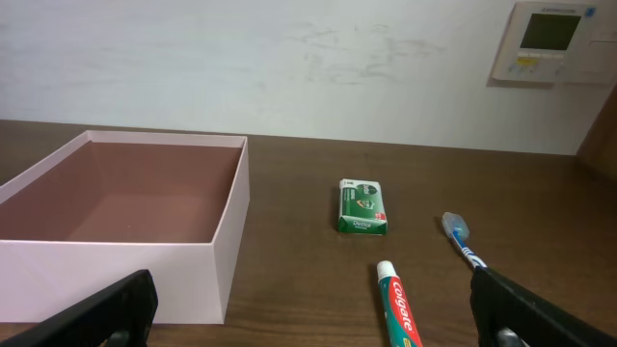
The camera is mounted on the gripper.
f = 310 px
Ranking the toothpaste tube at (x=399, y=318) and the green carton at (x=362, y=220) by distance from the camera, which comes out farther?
green carton
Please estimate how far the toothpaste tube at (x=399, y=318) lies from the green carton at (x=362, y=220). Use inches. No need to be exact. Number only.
5
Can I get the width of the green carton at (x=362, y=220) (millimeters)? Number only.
53
